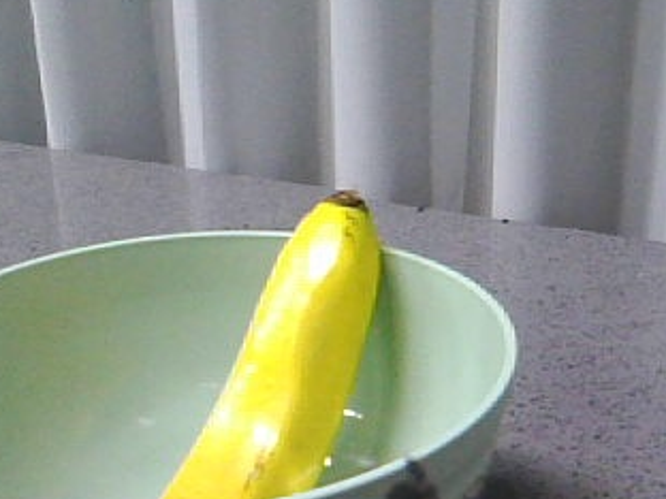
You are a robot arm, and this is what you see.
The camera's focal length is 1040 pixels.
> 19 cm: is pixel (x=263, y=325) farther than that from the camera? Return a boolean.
True
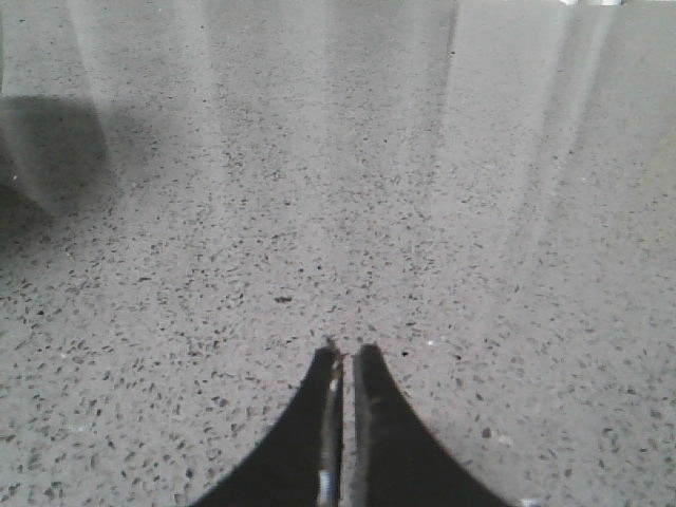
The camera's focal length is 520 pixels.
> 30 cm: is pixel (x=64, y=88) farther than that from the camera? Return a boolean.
True
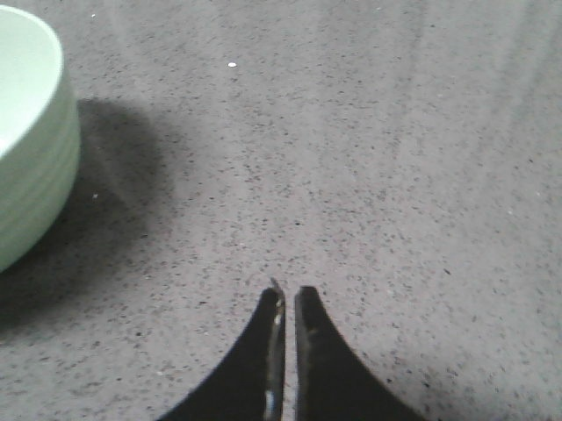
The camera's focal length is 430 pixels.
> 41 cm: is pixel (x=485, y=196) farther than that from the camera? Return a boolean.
False
